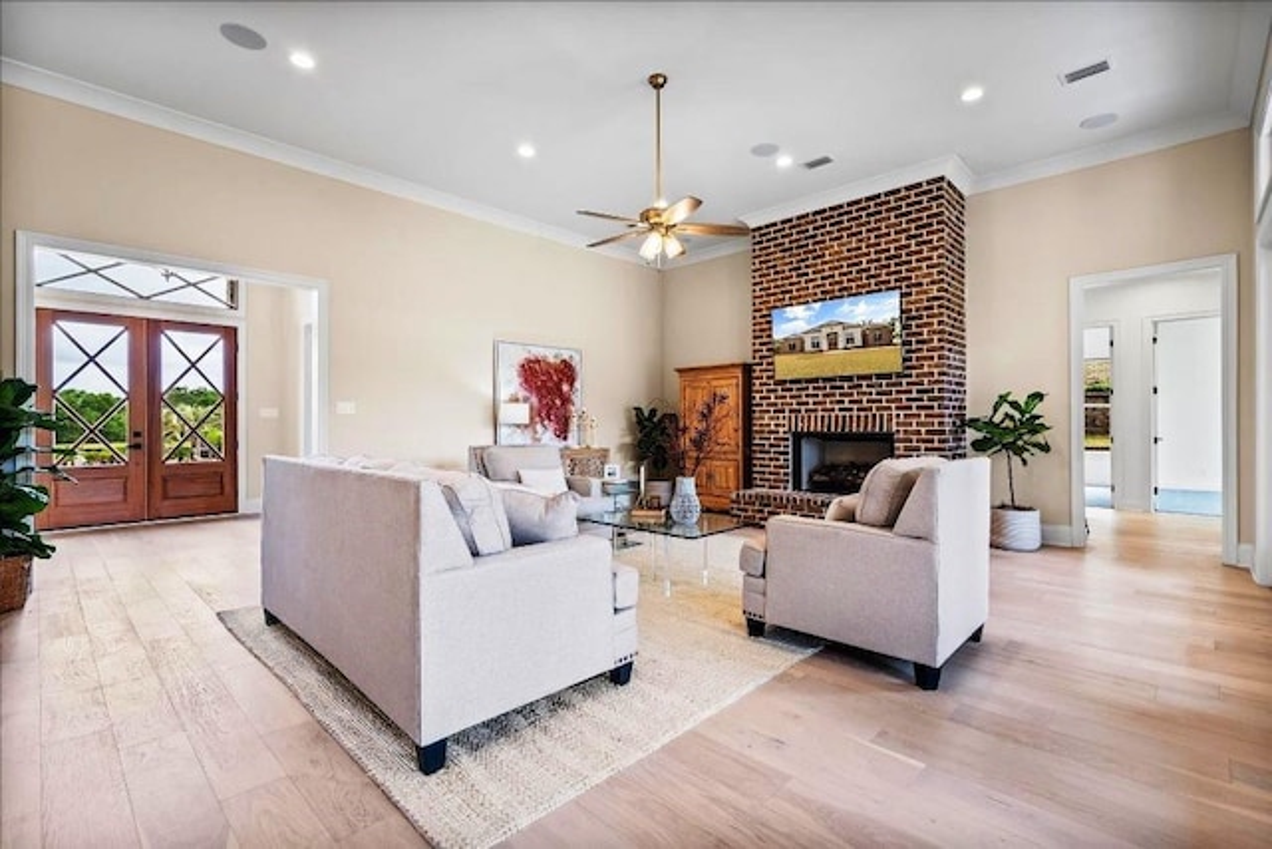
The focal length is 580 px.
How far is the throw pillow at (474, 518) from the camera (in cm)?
204.3
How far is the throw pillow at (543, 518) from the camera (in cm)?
223.6
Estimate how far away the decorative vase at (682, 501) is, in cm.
380.3
